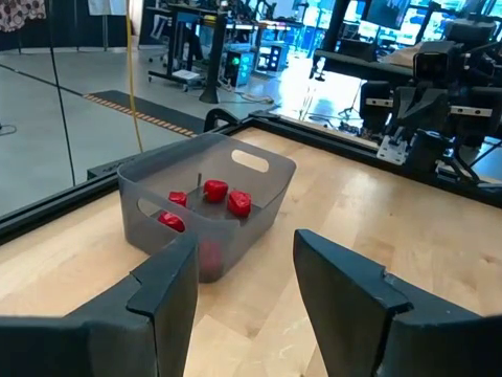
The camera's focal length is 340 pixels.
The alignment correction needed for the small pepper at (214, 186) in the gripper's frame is 0.010 m to the left and 0.094 m down.
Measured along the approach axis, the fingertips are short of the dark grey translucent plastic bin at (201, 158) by 0.369 m.
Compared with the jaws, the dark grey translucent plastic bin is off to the left.
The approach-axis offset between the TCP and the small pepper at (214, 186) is 0.334 m.
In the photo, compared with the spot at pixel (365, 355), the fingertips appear higher.
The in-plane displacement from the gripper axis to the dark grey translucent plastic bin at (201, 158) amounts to 0.030 m to the left and 0.064 m down.
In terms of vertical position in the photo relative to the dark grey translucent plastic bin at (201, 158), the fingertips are further down.
